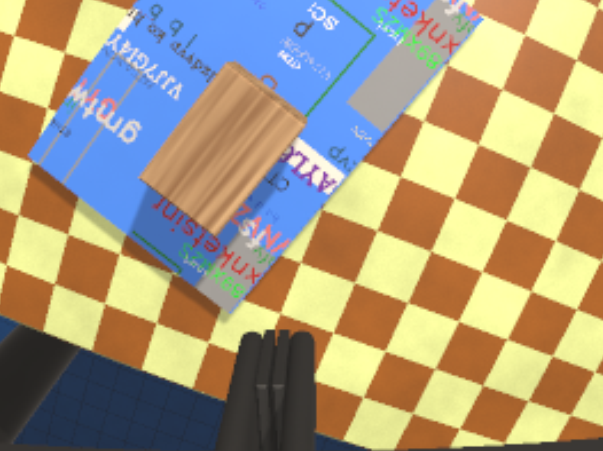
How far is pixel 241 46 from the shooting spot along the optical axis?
0.332 metres

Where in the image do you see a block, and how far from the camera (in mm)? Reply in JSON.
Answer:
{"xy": [223, 147], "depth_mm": 305}

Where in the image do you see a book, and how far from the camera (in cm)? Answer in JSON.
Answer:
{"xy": [292, 30], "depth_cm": 33.0}

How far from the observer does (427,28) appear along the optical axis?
1.076 feet

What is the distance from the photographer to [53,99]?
35.1cm

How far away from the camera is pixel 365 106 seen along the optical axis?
33.8cm

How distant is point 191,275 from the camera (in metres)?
0.362

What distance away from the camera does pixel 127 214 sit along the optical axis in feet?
1.163

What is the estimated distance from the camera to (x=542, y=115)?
347mm
